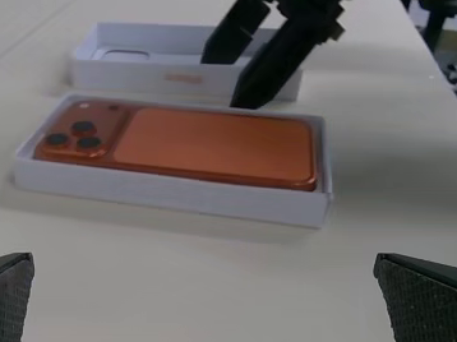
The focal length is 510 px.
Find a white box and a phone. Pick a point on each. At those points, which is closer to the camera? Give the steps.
White box: at (290, 207), depth ~ 25.3 cm
Phone: at (95, 128), depth ~ 29.7 cm
Comparison: 25.3 < 29.7
Closer: white box
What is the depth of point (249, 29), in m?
0.369
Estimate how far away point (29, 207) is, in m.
0.266
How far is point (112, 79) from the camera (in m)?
0.391
